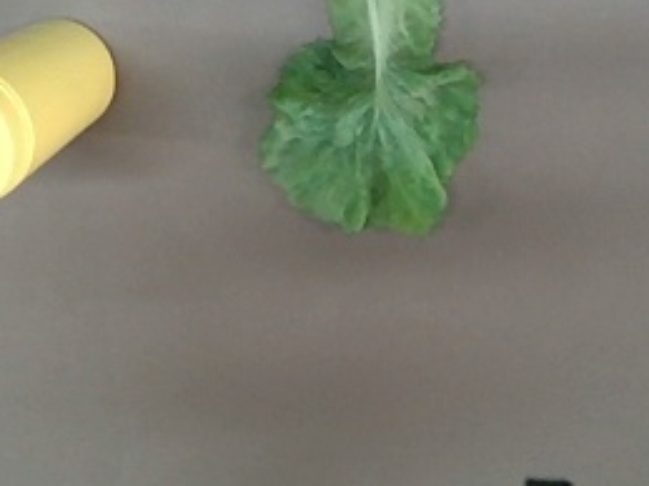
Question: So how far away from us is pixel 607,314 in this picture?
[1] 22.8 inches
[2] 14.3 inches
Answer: [1] 22.8 inches

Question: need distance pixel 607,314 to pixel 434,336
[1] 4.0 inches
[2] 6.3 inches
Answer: [1] 4.0 inches

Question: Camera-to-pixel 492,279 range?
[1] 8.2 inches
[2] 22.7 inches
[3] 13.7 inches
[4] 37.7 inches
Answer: [2] 22.7 inches

